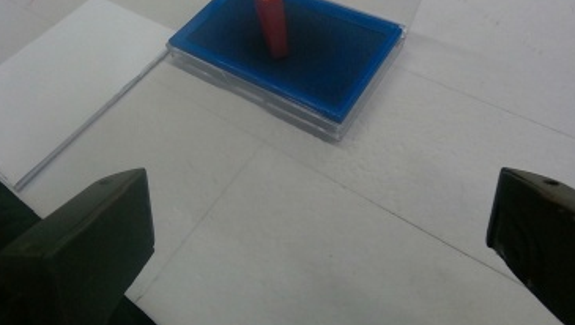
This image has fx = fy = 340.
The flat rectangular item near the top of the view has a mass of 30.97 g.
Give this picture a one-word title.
Reaching
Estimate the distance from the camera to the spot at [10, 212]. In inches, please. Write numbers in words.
Eight inches
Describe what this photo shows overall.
Two dark gripper fingers reach in from the left and right over a pale surface with thin lines across it. Near the top is a flat blue rectangular item with a clear rim, and a red object stands on or in front of it. Something flat and white lies at the upper left.
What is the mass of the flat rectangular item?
30.97 g
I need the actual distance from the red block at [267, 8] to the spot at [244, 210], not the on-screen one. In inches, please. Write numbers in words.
Four inches
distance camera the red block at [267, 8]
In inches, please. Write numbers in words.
Seven inches
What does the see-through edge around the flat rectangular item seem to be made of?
It seems to be made of clear plastic.
